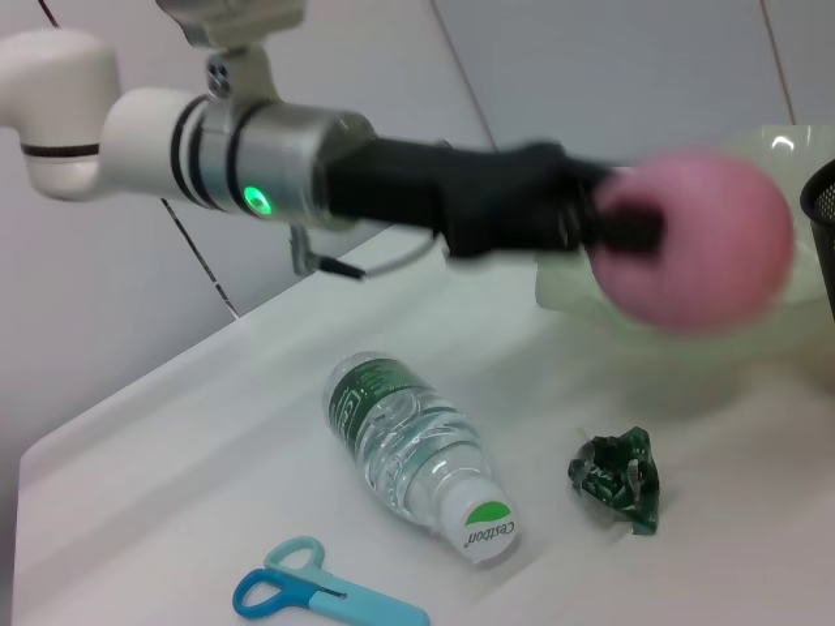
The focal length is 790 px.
Before I do anything, I need to know how wide the bottle near 412,446 is. No need to be exact.

6 centimetres.

Give me the direct distance from the green label near 375,378 to the scissors near 308,587. No need to be exact.

11 centimetres.

How far back from the lens is the bottle near 412,446? No need to be exact.

37 centimetres.

